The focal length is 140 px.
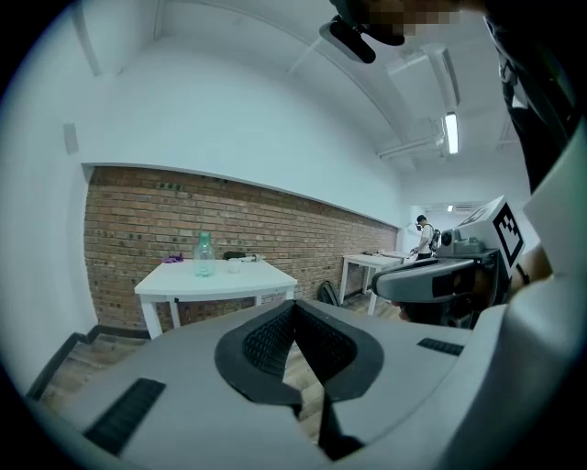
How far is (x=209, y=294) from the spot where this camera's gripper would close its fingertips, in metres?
0.629

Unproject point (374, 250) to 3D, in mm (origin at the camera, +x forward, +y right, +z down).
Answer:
(2624, 1679, 338)

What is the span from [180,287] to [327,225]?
1650mm

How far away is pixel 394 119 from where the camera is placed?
1.769 m

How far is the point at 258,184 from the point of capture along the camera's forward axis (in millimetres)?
1136

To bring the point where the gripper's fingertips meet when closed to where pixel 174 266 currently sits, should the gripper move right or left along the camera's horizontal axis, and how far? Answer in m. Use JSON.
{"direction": "left", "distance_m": 0.780}

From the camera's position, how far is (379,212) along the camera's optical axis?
7.889 feet

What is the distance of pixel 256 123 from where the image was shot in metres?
1.056

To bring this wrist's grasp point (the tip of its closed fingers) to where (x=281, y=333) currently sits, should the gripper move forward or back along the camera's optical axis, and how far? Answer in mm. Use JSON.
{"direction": "back", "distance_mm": 28}

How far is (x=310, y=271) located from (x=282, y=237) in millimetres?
584

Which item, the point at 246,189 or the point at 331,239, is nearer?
the point at 246,189

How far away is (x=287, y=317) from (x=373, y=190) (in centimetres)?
274.8

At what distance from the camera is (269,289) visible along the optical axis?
28.19 inches

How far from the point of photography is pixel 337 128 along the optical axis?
5.471ft

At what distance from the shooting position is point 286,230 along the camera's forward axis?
145.1 centimetres

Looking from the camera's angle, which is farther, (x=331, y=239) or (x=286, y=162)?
(x=331, y=239)

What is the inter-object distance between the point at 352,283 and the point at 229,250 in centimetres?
201.6

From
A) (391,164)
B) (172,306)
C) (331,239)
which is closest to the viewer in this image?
(172,306)

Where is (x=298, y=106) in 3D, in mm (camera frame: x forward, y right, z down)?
(1291, 60, -1488)

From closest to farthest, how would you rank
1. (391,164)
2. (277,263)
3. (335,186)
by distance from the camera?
(277,263) → (335,186) → (391,164)

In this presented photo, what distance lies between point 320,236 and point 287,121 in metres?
1.374

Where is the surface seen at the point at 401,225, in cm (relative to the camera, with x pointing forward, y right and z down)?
(333.2, 303.0, -23.9)

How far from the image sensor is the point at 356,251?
2.211 m

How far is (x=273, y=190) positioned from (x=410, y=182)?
4122 millimetres

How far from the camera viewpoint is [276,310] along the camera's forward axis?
0.088 meters

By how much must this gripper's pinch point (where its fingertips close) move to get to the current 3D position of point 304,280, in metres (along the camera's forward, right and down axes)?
(1.500, 0.119, 0.506)
